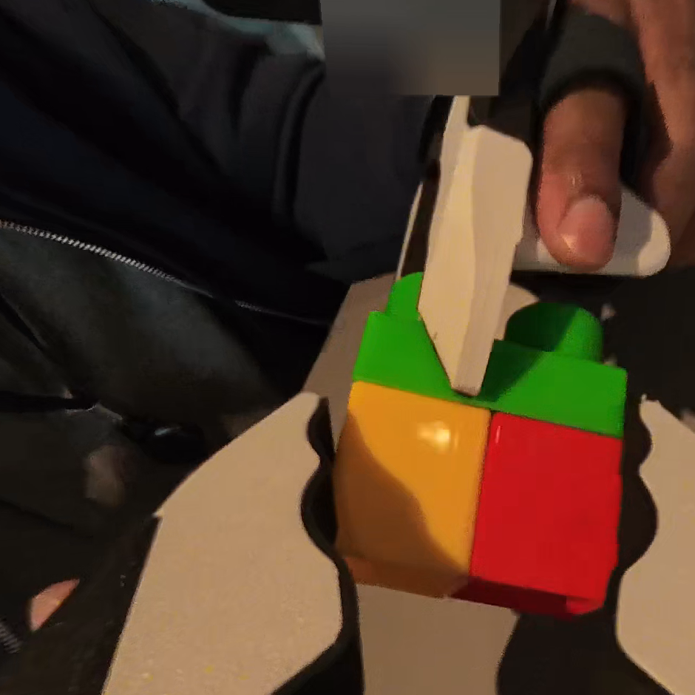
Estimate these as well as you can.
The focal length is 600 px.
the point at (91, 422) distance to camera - 385 millimeters
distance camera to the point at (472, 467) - 117 millimeters
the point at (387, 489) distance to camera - 117 millimeters
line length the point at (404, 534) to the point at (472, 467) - 19 millimeters
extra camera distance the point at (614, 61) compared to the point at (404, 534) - 24 millimeters
